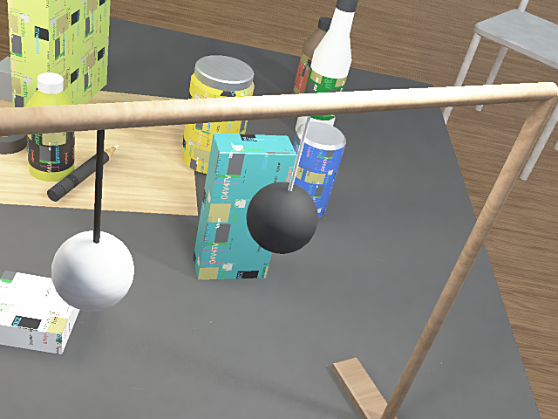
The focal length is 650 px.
1. Is the distance from the camera to the box at pixel (x=231, y=199) smaller than the distance from the camera to the ball at pixel (x=92, y=271)?
nope
2. Does the spot at pixel (x=242, y=240) appear closer to the camera than the spot at pixel (x=242, y=51) in this picture?
yep
3. How far from the camera would you say the bottle at pixel (x=331, y=58) is? Answer in inches.
39
4. Compare the depth of the spot at pixel (x=411, y=372) and the spot at pixel (x=444, y=224). Which is farther?
spot at pixel (x=444, y=224)
5. what is distance of the spot at pixel (x=69, y=109) to the camera
Answer in inches.
11
